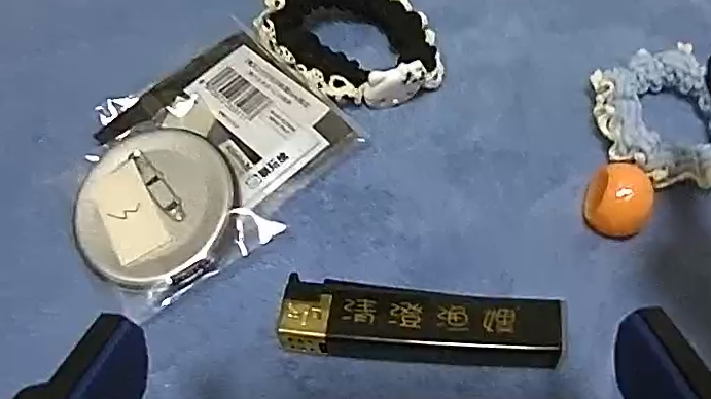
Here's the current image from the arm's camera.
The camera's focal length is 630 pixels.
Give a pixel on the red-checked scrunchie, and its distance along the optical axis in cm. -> I can't see the red-checked scrunchie here.
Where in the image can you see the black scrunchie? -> (x=351, y=46)
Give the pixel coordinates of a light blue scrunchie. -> (x=668, y=121)
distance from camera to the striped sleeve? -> No striped sleeve in view, so I can't say.
